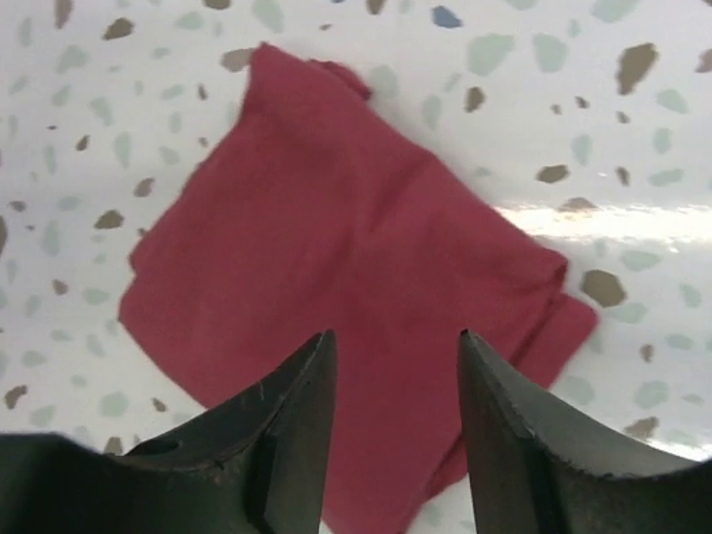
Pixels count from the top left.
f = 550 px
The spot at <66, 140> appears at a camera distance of 33.2 cm.
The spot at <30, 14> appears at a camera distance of 33.8 cm.
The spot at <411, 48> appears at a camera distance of 27.2 cm.
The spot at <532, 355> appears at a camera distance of 24.2 cm.
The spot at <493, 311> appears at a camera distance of 23.5 cm.
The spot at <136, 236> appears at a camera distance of 32.0 cm.
